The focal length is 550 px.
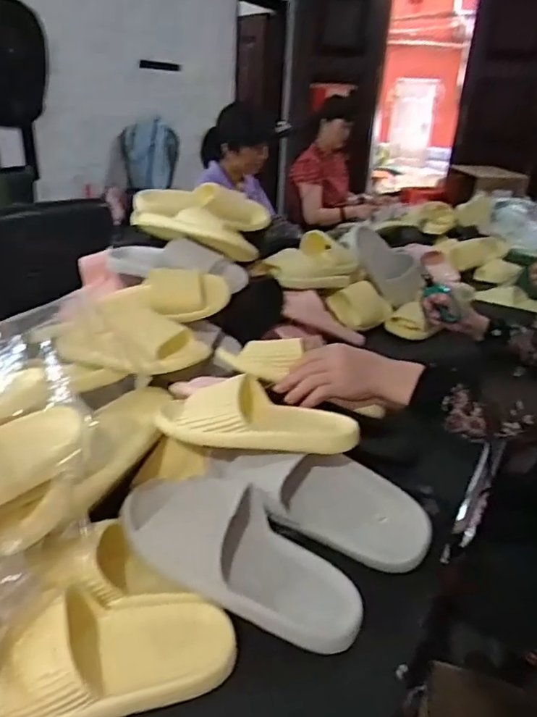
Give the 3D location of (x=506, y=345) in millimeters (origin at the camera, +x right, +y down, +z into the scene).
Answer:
(509, -27, 1174)

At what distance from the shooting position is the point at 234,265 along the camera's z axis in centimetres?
98.7

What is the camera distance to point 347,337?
3.728 ft

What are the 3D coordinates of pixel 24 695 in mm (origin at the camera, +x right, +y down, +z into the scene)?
(-193, 267, 437)

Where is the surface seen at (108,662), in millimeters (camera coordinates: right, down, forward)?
(-142, 270, 489)

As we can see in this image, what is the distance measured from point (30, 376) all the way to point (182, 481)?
0.659 ft

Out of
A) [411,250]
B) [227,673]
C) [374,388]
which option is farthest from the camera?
[411,250]

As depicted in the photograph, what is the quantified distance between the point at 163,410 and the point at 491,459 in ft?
1.697

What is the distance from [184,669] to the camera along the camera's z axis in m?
0.490

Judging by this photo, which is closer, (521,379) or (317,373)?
(317,373)

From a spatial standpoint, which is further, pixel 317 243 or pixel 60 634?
pixel 317 243

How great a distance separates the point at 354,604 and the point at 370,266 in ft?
3.153

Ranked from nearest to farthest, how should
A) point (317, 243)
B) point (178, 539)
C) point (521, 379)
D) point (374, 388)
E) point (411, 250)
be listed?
1. point (178, 539)
2. point (374, 388)
3. point (521, 379)
4. point (317, 243)
5. point (411, 250)

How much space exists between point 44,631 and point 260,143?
1967mm

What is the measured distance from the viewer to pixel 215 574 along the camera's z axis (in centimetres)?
53.1

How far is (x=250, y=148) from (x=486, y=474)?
5.319 ft

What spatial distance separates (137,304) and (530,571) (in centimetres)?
120.0

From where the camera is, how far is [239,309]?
0.985 metres

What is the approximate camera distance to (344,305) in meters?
1.245

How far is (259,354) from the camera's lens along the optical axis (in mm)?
775

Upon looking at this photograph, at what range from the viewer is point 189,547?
0.545m

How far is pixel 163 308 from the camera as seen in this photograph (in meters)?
0.847

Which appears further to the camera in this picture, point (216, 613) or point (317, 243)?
point (317, 243)
